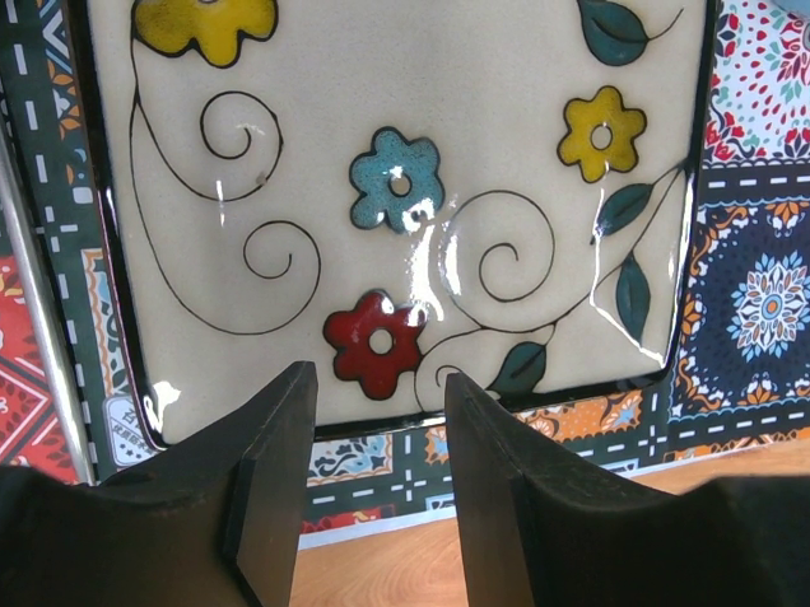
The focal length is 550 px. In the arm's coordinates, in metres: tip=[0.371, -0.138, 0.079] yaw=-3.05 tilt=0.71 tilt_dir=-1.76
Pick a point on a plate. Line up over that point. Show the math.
Plate: at (395, 177)
Spot straight below the gripper: (345, 333)
Gap right in the image ≈ 0.017 m
Gap up in the image ≈ 0.056 m
Image right, in the arm's axes = (cos(yaw), sin(yaw)) = (cos(-3.05), sin(-3.05)) = (-0.996, -0.091)
Image up, in the arm's axes = (-sin(yaw), cos(yaw)) = (0.091, -0.996)
Move = gap right × image right + gap up × image up = 0.017 × (-0.996, -0.091) + 0.056 × (0.091, -0.996) = (-0.012, -0.057) m
Goal = tip + move = (0.371, -0.138) + (-0.012, -0.057) = (0.359, -0.195) m
Length of the move = √((-0.012)² + (-0.057)²) = 0.058 m
Lined up before the move (within 0.02 m)? 0.058 ≥ 0.02, so no
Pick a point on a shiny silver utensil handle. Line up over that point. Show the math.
Shiny silver utensil handle: at (4, 171)
Spot straight below the gripper: (345, 333)
Gap right in the image ≈ -0.106 m
Gap up in the image ≈ 0.055 m
Image right, in the arm's axes = (cos(yaw), sin(yaw)) = (cos(-3.05), sin(-3.05)) = (-0.996, -0.091)
Image up, in the arm's axes = (-sin(yaw), cos(yaw)) = (0.091, -0.996)
Move = gap right × image right + gap up × image up = -0.106 × (-0.996, -0.091) + 0.055 × (0.091, -0.996) = (0.111, -0.045) m
Goal = tip + move = (0.371, -0.138) + (0.111, -0.045) = (0.482, -0.183) m
Length of the move = √(0.111² + (-0.045)²) = 0.120 m
Lined up before the move (within 0.02 m)? 0.120 ≥ 0.02, so no
